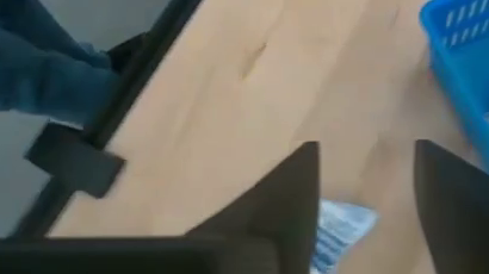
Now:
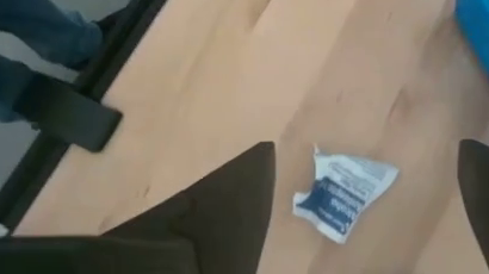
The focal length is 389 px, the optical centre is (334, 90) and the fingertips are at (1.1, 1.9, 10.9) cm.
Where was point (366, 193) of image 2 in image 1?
[347, 236]
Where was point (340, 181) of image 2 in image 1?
[323, 225]
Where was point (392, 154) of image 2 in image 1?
[372, 199]
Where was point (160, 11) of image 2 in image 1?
[159, 66]
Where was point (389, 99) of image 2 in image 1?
[369, 146]
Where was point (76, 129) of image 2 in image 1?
[82, 176]
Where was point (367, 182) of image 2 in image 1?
[348, 225]
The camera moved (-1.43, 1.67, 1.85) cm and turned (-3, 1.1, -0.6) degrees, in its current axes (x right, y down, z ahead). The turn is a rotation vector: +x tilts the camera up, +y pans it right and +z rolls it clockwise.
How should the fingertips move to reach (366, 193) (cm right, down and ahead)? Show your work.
In image 1: (347, 236)
Lens distortion: small
Without the rotation = (347, 236) rotated by (3, -1.1, 0.6) degrees = (338, 213)
Shift in x = 338 - 366 = -28 px
Pixels from centre = 338 - 334 = 4 px
Depth = (focal length * move right - pixels from centre * move ahead) / shift = (389 * (-1.43) - 4 * 1.85) / (-28) = (-556.27 - 7.4) / (-28) = -563.67 / (-28) = 20.1 cm
Right of the camera = (x - centre x) * depth / focal length = (366 - 334) * 20.1 / 389 = 1.7 cm
Down from the camera = (y - centre y) * depth / focal length = (193 - 90) * 20.1 / 389 = 5.3 cm
Offset = (right, down, depth) - fingertips = (1.7, 5.3, 20.1) - (1.1, 1.9, 10.9) = (0.6, 3.4, 9.2) cm
Is that point where the fingertips would close? no
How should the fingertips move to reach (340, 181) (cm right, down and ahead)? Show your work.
In image 1: (323, 225)
Lens distortion: small
Without the rotation = (323, 225) rotated by (3, -1.1, 0.6) degrees = (314, 202)
Shift in x = 314 - 340 = -26 px
Pixels from centre = 314 - 334 = -20 px
Depth = (focal length * move right - pixels from centre * move ahead) / shift = (389 * (-1.43) - (-20) * 1.85) / (-26) = (-556.27 - (-37)) / (-26) = -519.27 / (-26) = 20.0 cm
Right of the camera = (x - centre x) * depth / focal length = (340 - 334) * 20.0 / 389 = 0.3 cm
Down from the camera = (y - centre y) * depth / focal length = (181 - 90) * 20.0 / 389 = 4.7 cm
Offset = (right, down, depth) - fingertips = (0.3, 4.7, 20.0) - (1.1, 1.9, 10.9) = (-0.8, 2.8, 9.1) cm
Is that point where the fingertips would close? no
